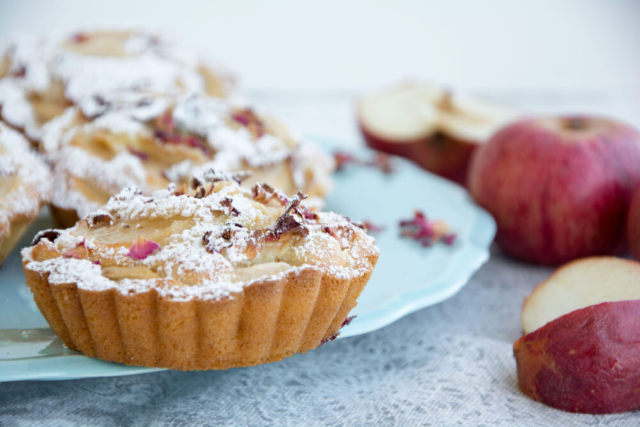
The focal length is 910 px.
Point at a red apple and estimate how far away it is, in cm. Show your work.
Position in the image: (429, 126)
Opposite edges: (358, 116), (491, 134)
Span in the image = sqrt((491 - 358)^2 + (134 - 116)^2) = 134 px
Physical span: about 6.5 cm
Distance from the camera = focal length * physical span / span in the image = 910 * 6.5 / 134 = 44.1 cm
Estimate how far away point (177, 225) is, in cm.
25.2
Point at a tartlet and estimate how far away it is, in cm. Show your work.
Position in the image: (201, 276)
Opposite edges: (29, 284), (372, 269)
Span in the image = sqrt((372 - 29)^2 + (284 - 269)^2) = 343 px
Physical span: about 9.3 cm
Distance from the camera = focal length * physical span / span in the image = 910 * 9.3 / 343 = 24.7 cm
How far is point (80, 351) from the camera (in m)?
0.249
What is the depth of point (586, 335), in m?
0.254
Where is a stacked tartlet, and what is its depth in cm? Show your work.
Position in the image: (171, 150)
Opposite edges: (46, 155), (322, 153)
Span in the image = sqrt((322 - 46)^2 + (155 - 153)^2) = 276 px
Physical span: about 9.7 cm
Distance from the camera = focal length * physical span / span in the image = 910 * 9.7 / 276 = 32.0 cm
